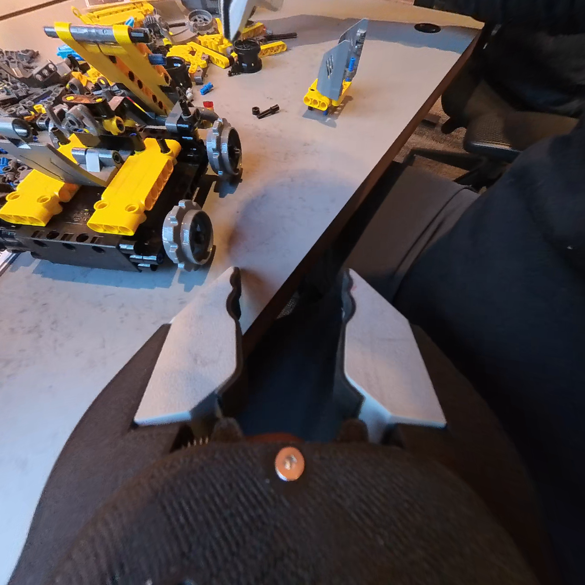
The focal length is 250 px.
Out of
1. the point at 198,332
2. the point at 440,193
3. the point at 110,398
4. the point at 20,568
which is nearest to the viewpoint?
the point at 20,568

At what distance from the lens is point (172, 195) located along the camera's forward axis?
15.8cm

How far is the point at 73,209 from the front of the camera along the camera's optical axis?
136 mm

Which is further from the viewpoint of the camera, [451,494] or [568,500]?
[568,500]

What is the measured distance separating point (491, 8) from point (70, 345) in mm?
518

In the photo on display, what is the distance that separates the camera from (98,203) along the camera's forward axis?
129 mm

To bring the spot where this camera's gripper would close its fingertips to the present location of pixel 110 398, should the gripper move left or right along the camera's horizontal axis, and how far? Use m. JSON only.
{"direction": "left", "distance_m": 0.049}

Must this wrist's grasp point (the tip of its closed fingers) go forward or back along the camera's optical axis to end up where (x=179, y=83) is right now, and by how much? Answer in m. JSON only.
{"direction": "forward", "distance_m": 0.099}

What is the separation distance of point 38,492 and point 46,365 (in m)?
0.06

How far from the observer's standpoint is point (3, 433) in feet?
0.37

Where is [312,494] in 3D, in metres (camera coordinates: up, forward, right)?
(-0.038, 0.046, 0.004)

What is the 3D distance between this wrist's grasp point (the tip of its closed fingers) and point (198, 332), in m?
0.08

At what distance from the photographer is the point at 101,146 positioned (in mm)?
147

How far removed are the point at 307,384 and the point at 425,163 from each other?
1450mm

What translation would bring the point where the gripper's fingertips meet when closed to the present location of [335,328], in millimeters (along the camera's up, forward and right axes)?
(-40, 20, 31)

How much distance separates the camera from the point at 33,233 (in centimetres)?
12.8

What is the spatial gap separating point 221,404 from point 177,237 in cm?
9.0

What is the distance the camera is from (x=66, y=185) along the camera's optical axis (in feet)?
0.45

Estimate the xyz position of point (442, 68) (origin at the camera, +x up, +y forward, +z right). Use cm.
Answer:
(25.9, 28.4, 17.3)

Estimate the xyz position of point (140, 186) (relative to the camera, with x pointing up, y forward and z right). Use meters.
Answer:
(0.058, 0.134, -0.083)

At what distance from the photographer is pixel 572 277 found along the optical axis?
0.359 ft

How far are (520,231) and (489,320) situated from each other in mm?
53

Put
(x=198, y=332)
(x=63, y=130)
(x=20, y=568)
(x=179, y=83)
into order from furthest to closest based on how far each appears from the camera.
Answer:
1. (x=179, y=83)
2. (x=63, y=130)
3. (x=198, y=332)
4. (x=20, y=568)

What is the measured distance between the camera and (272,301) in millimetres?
148

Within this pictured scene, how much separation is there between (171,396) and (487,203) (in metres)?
0.22

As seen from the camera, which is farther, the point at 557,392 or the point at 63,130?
the point at 63,130

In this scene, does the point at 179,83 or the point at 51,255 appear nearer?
the point at 51,255
